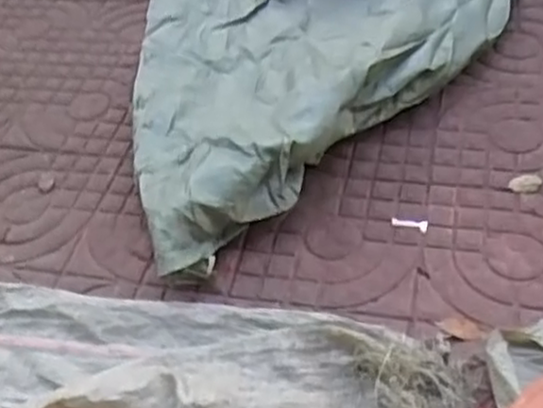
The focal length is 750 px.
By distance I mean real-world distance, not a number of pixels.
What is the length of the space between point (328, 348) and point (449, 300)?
0.570 feet

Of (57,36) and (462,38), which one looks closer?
(462,38)

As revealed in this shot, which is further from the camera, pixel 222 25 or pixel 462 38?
pixel 222 25

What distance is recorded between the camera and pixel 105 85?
1282 mm

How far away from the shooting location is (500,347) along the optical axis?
83.4 centimetres

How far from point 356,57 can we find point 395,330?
41.3 centimetres

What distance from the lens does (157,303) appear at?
0.970m

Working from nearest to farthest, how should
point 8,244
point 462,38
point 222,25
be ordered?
point 8,244 < point 462,38 < point 222,25

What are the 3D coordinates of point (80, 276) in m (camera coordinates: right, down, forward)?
(-0.260, 0.097, 1.025)

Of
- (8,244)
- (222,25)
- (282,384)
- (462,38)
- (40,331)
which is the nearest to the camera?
(282,384)

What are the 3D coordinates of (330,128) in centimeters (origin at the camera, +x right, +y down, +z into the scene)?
(8.0, -10.4, 102.2)

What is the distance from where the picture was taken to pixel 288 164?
1.011m

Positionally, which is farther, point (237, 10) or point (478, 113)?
point (237, 10)

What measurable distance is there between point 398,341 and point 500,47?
0.604 meters

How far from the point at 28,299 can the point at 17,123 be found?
0.398 meters

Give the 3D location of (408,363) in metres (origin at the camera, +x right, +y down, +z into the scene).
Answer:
(0.153, 0.177, 0.857)

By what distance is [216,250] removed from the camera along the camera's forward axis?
992 millimetres

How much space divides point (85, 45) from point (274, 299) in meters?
0.684

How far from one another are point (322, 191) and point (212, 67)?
1.144ft

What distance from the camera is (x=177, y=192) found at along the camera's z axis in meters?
0.977

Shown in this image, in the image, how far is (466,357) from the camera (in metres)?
0.881

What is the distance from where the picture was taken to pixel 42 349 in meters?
0.940

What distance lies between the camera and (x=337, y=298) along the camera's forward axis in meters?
0.965
